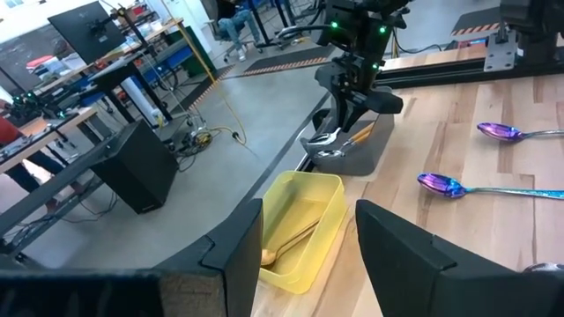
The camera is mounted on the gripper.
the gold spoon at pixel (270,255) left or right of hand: Left
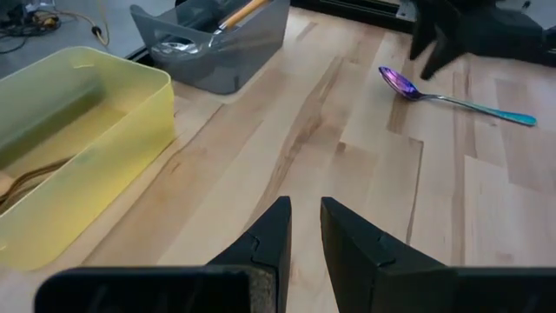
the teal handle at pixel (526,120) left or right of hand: Right
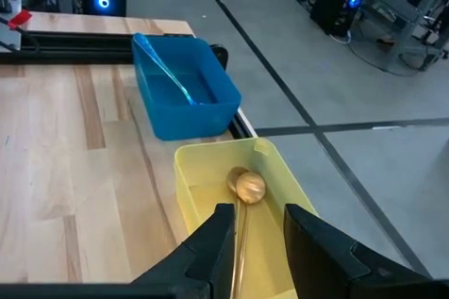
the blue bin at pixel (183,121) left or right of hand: Left
